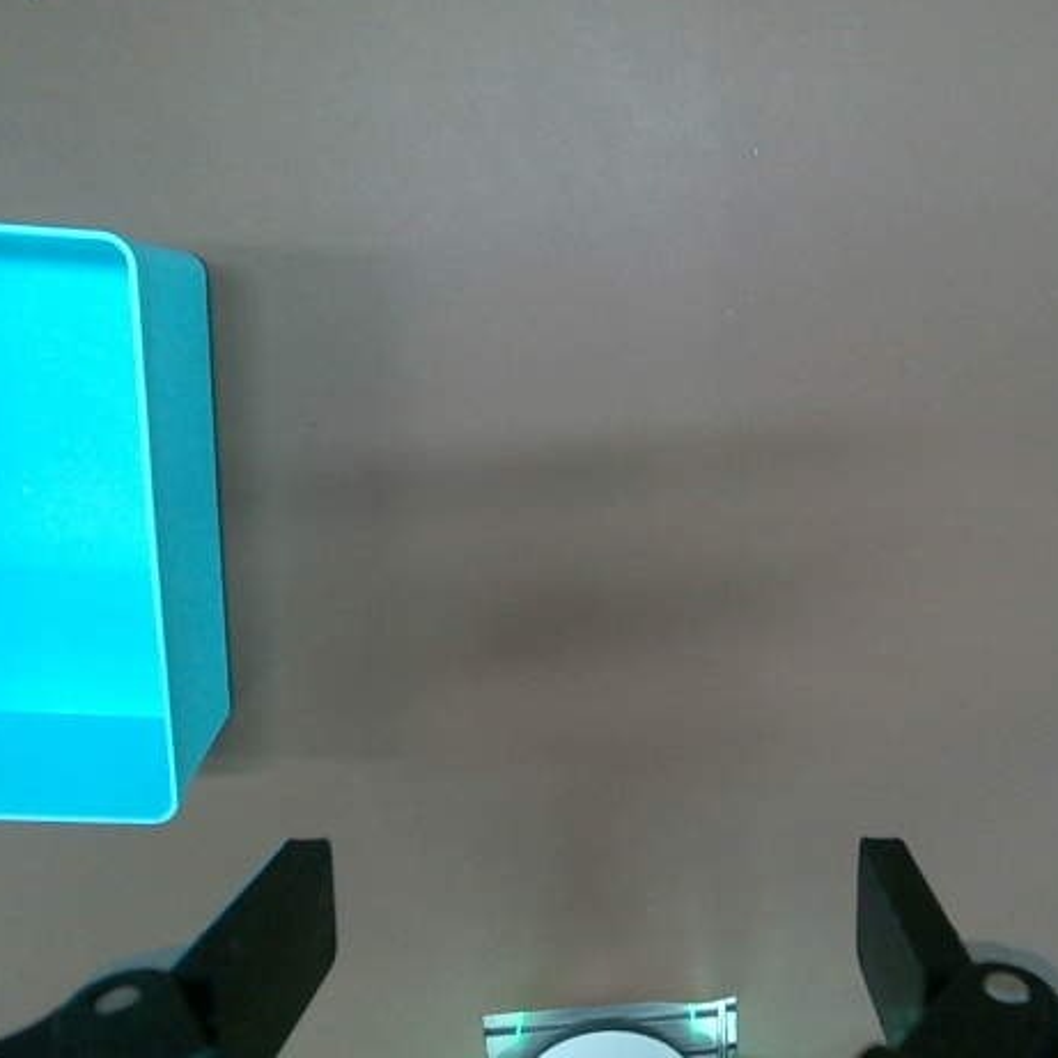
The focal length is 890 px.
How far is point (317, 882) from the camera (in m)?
0.145
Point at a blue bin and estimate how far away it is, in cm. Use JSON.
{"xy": [67, 570], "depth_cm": 54.9}
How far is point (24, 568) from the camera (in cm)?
54.6
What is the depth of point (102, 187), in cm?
48.6
